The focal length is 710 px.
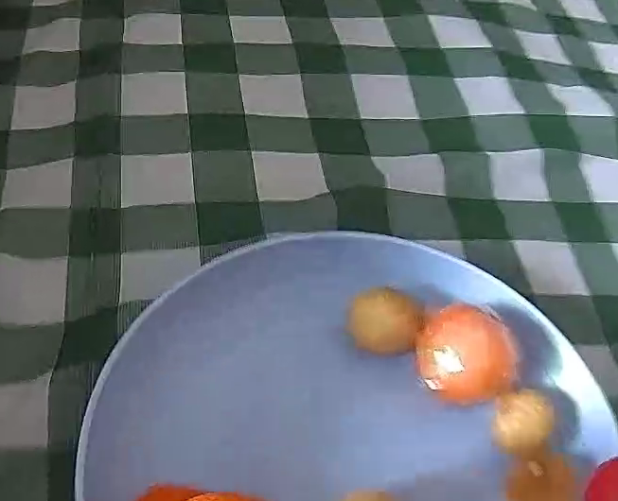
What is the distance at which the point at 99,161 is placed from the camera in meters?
0.311

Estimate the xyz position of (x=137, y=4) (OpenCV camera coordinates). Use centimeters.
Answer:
(-9.6, -14.8, 39.0)

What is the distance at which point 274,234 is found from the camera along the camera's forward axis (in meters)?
0.300

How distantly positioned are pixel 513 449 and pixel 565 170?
0.572 ft

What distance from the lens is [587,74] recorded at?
1.347 feet

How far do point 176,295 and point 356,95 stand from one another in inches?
6.69

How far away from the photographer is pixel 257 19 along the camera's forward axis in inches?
15.53

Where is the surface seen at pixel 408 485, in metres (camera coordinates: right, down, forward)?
(0.036, 0.080, 0.234)

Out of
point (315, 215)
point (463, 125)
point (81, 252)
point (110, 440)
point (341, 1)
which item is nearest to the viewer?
point (110, 440)

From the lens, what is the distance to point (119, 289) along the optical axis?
0.886 feet

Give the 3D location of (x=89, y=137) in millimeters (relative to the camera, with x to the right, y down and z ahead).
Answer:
(-102, -56, 320)

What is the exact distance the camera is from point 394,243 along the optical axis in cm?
27.5

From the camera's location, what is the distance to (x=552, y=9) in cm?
45.1

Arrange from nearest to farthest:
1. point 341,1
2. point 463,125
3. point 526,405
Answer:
point 526,405
point 463,125
point 341,1

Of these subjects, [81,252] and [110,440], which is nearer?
[110,440]

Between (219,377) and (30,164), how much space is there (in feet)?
0.467

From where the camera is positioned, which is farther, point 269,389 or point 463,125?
point 463,125

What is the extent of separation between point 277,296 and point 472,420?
8.6 centimetres

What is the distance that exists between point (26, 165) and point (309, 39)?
0.174 metres

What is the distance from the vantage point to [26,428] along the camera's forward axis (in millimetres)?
228

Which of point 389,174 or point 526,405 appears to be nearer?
point 526,405

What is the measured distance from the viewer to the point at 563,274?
0.315m

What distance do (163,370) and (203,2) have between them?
0.823 ft
